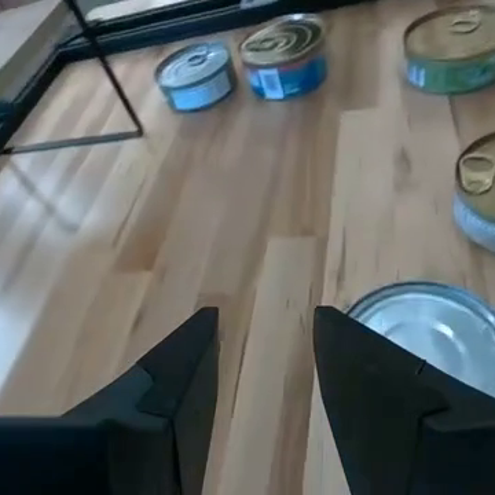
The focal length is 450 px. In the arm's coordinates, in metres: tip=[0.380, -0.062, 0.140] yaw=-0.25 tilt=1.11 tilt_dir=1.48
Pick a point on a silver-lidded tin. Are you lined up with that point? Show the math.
Silver-lidded tin: at (428, 315)
Going straight down, the gripper lands at: (343, 488)
Error right in the image ≈ 0.057 m
Error up in the image ≈ 0.066 m
Image right, in the arm's axes = (cos(yaw), sin(yaw)) = (cos(-0.25), sin(-0.25)) = (0.969, -0.247)
Image up, in the arm's axes = (-sin(yaw), cos(yaw)) = (0.247, 0.969)
Move = error right * image right + error up * image up = 0.057 * (0.969, -0.247) + 0.066 * (0.247, 0.969) = (0.072, 0.050) m
Target = tip + move = (0.380, -0.062) + (0.072, 0.050) = (0.452, -0.012) m
Length of the move = sqrt(0.072^2 + 0.050^2) = 0.088 m
Lined up (within 0.02 m)? 0.088 >= 0.02, so no
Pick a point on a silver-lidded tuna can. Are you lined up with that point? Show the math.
Silver-lidded tuna can: at (195, 77)
Going straight down, the gripper lands at: (343, 488)
Error right in the image ≈ -0.081 m
Error up in the image ≈ 0.370 m
Image right, in the arm's axes = (cos(yaw), sin(yaw)) = (cos(-0.25), sin(-0.25)) = (0.969, -0.247)
Image up, in the arm's axes = (-sin(yaw), cos(yaw)) = (0.247, 0.969)
Move = error right * image right + error up * image up = -0.081 * (0.969, -0.247) + 0.370 * (0.247, 0.969) = (0.013, 0.379) m
Target = tip + move = (0.380, -0.062) + (0.013, 0.379) = (0.393, 0.317) m
Length of the move = sqrt(0.013^2 + 0.379^2) = 0.379 m
Lined up (within 0.02 m)? 0.379 >= 0.02, so no
